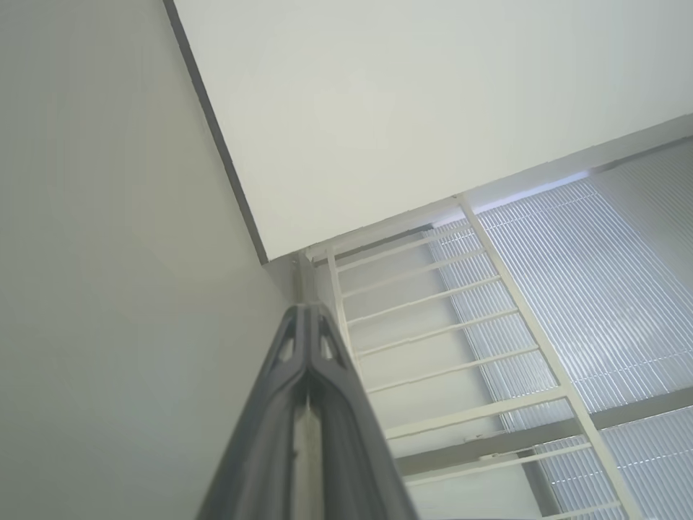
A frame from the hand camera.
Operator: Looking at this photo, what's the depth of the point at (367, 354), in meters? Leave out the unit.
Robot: 1.439
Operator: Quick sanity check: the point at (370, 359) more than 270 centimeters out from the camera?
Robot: no
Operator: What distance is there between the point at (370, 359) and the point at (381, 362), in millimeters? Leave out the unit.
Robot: 46
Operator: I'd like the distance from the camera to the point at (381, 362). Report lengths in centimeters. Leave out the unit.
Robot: 141.9
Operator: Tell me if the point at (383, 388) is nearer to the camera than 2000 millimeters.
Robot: yes
